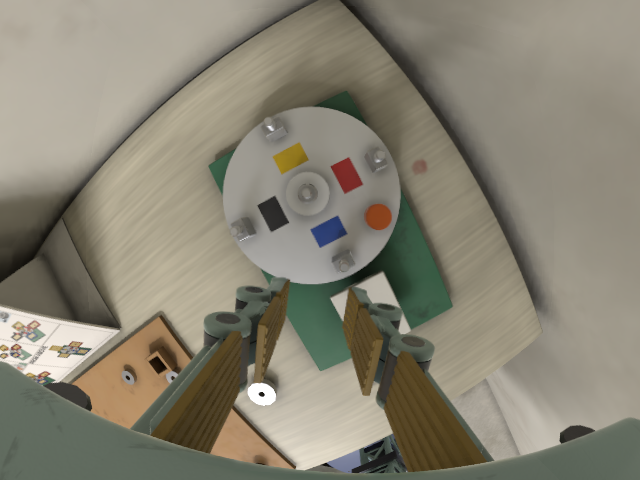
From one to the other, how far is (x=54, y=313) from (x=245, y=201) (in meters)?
0.359

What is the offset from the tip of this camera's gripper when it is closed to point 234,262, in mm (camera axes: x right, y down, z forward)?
(-94, -24, 132)

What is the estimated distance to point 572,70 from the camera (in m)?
0.115

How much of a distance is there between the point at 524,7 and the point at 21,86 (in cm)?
37.8

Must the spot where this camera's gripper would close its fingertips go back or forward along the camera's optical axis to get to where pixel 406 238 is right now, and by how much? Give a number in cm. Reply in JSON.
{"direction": "forward", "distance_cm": 10.7}

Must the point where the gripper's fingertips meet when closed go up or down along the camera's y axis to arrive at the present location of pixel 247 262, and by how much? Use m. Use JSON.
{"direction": "up", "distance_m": 0.025}

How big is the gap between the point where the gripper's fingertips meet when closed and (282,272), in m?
0.089

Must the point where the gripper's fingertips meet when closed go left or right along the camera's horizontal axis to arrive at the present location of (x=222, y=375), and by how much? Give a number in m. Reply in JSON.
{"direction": "left", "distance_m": 0.031}

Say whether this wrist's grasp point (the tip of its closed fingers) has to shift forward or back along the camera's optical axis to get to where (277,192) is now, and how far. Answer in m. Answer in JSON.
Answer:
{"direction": "forward", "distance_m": 0.072}

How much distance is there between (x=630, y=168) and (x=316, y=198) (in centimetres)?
23.8

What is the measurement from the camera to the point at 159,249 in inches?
12.95

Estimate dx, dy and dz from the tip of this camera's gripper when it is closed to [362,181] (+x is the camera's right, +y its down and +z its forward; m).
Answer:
(0.040, -0.102, 0.067)

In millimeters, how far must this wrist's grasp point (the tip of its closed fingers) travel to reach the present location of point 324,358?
153

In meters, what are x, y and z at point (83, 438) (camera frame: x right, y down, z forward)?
(-0.026, 0.022, 0.020)

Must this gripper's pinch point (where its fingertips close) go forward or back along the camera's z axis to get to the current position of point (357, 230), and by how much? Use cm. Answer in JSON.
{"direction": "forward", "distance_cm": 7.3}

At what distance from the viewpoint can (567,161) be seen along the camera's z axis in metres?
0.169

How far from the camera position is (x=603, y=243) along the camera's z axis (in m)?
0.167

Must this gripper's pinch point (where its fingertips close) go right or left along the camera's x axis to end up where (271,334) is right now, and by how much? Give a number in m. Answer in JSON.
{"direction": "left", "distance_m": 0.022}

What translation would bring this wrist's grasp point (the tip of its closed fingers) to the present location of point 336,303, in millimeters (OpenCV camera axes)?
(18, 11, 84)

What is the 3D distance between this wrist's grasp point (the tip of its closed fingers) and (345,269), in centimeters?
5.0
